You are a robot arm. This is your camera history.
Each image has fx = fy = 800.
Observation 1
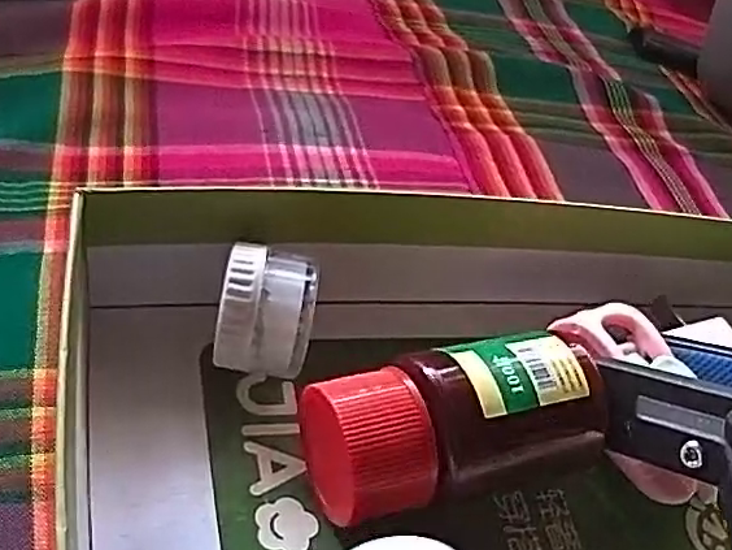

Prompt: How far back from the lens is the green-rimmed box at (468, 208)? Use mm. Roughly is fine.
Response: Depth: 179 mm.

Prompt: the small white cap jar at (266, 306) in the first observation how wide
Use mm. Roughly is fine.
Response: I'd say 19 mm.

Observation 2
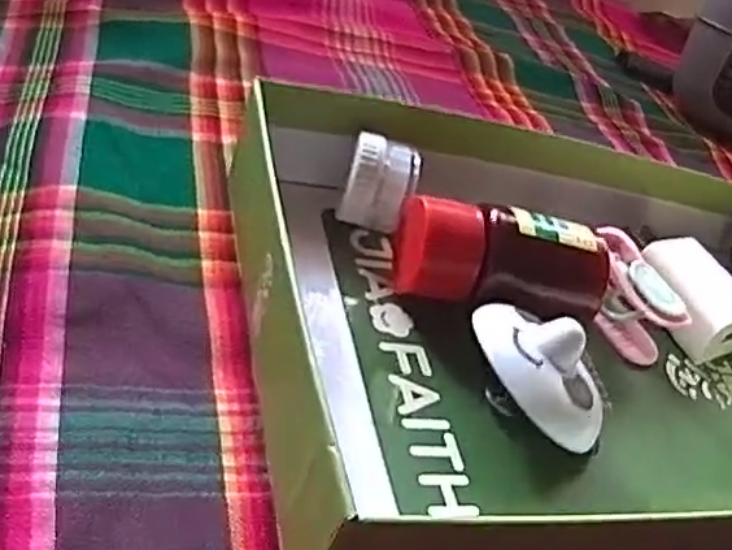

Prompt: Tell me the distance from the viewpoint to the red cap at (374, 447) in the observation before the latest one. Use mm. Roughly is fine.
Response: Maybe 139 mm.

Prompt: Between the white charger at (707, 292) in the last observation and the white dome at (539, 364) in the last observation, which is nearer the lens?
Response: the white dome

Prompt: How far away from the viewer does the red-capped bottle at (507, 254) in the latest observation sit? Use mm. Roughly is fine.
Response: Roughly 208 mm from the viewpoint.

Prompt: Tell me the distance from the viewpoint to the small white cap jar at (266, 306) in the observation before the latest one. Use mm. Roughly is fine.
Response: 157 mm or so.

